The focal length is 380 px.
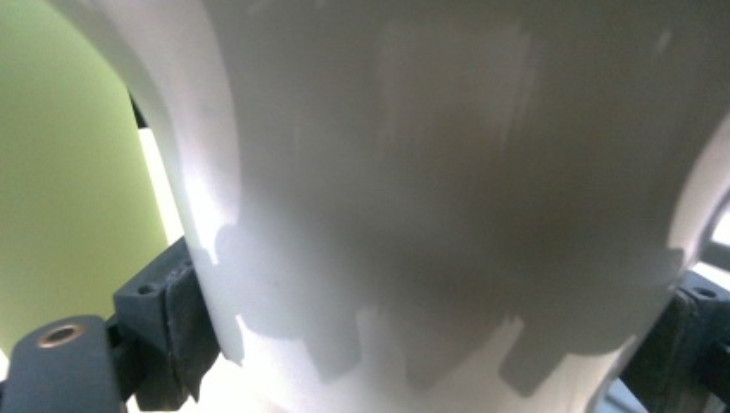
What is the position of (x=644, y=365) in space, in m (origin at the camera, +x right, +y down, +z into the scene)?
(0.053, 0.030, 0.070)

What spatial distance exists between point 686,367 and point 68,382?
0.10 m

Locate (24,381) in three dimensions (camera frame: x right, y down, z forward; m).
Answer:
(-0.047, 0.024, 0.052)

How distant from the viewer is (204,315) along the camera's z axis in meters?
0.08

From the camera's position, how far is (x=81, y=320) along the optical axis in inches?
2.50

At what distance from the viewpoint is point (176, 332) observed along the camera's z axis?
0.07m

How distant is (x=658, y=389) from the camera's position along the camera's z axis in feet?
0.22

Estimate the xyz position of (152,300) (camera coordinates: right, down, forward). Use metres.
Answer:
(-0.036, 0.016, 0.063)

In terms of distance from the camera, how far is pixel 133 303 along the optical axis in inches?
2.48

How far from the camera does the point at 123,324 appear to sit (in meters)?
0.06

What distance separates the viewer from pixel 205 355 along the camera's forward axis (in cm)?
7.5

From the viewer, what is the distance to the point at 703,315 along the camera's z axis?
6.2cm

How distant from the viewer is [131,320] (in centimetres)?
6.4
